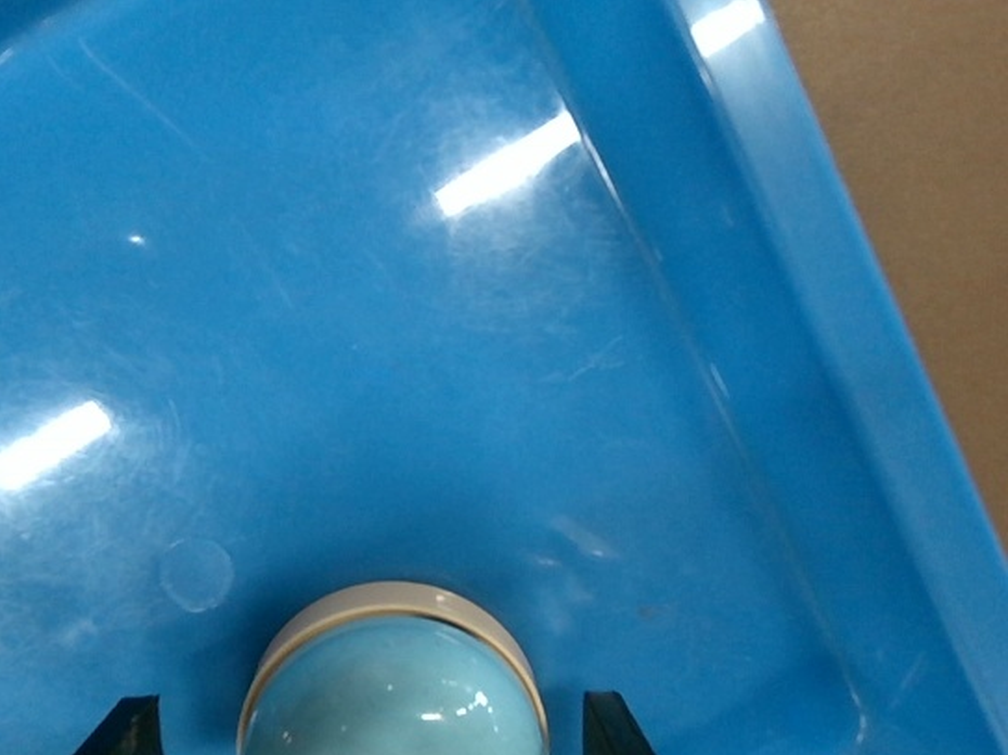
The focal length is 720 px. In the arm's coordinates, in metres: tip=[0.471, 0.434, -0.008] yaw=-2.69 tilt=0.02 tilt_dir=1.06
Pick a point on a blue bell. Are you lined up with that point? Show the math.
Blue bell: pixel (388, 731)
Where the gripper would land: (371, 707)
Error right in the picture ≈ 0.005 m
Error up in the picture ≈ 0.015 m, ignoring height (the point only appears below the landing spot because of the viewpoint)
Picture right, in the arm's axes = (cos(yaw), sin(yaw)) = (cos(-2.69), sin(-2.69)) = (-0.900, -0.436)
Picture up, in the arm's axes = (-sin(yaw), cos(yaw)) = (0.436, -0.900)
Move = error right · picture right + error up · picture up = 0.005 · (-0.900, -0.436) + 0.015 · (0.436, -0.900) = (0.002, -0.016) m
Target = tip + move = (0.471, 0.434) + (0.002, -0.016) = (0.473, 0.418) m
Length of the move = √(0.002² + (-0.016)²) = 0.016 m
Lined up (within 0.02 m)? 0.016 < 0.02, so yes
